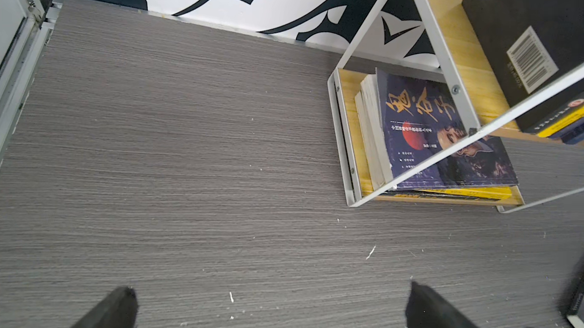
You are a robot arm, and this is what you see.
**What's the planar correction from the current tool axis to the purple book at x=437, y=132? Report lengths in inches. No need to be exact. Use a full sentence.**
To center the purple book at x=437, y=132 on the tool axis, the gripper moves 9 in right and 3 in down.

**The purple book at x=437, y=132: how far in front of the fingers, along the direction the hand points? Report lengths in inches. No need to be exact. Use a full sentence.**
The gripper's remaining advance to be level with the purple book at x=437, y=132 is 11 in.

